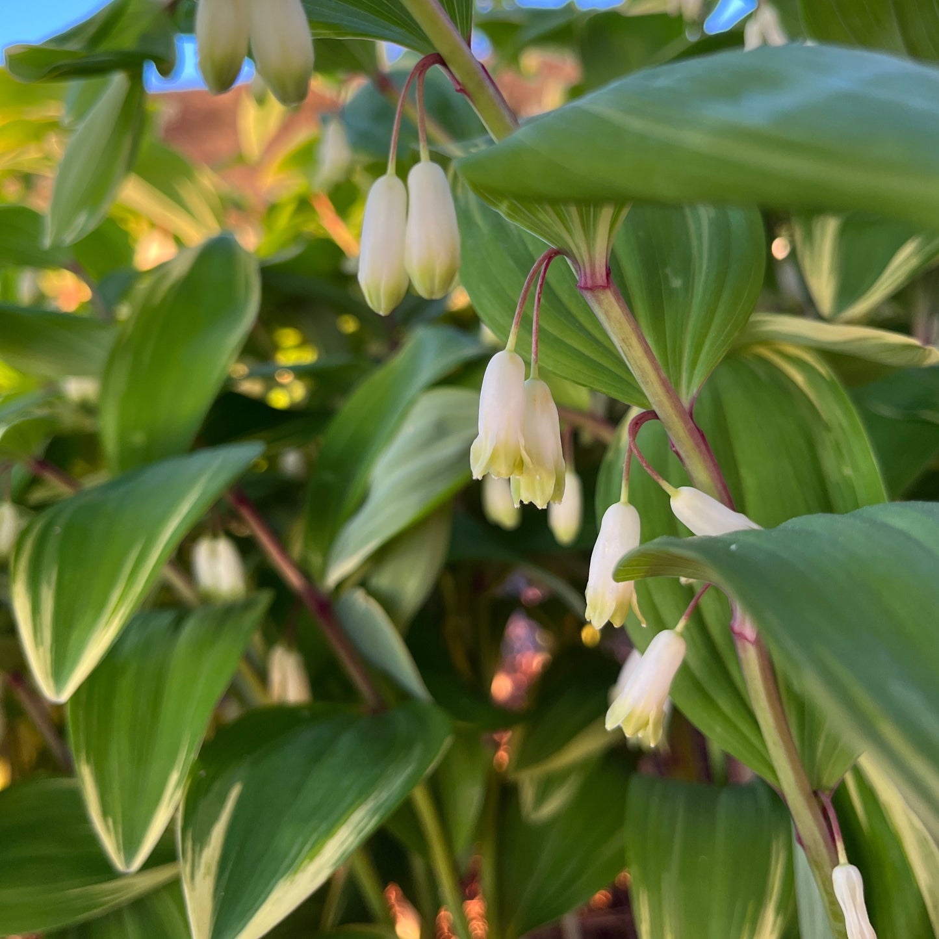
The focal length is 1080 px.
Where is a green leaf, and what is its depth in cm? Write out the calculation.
Position in the image: (768, 492)
Edge pixels: (730, 751), (776, 349)
Apparent span = sqrt((776 - 730)^2 + (751 - 349)^2) = 405 px
Physical span: about 6.6 cm
Depth = focal length * physical span / apparent span = 1080 * 6.6 / 405 = 17.6 cm
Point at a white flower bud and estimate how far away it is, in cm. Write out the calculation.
Position in the image: (383, 246)
Edge pixels: (381, 314), (388, 173)
Apparent span = sqrt((388 - 381)^2 + (314 - 173)^2) = 141 px
Physical span: about 2.0 cm
Depth = focal length * physical span / apparent span = 1080 * 2.0 / 141 = 15.3 cm
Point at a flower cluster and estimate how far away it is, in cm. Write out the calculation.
Position in the image: (409, 238)
Edge pixels: (387, 314), (426, 158)
Apparent span = sqrt((426 - 387)^2 + (314 - 158)^2) = 161 px
Physical span: about 2.3 cm
Depth = focal length * physical span / apparent span = 1080 * 2.3 / 161 = 15.4 cm
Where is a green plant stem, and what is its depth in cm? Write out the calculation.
Position in the image: (657, 388)
Edge pixels: (595, 286), (725, 502)
Apparent span = sqrt((725 - 595)^2 + (502 - 286)^2) = 252 px
Physical span: about 3.4 cm
Depth = focal length * physical span / apparent span = 1080 * 3.4 / 252 = 14.6 cm
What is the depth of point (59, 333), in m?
0.240
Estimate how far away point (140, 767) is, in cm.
19.0
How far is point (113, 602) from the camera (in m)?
0.187
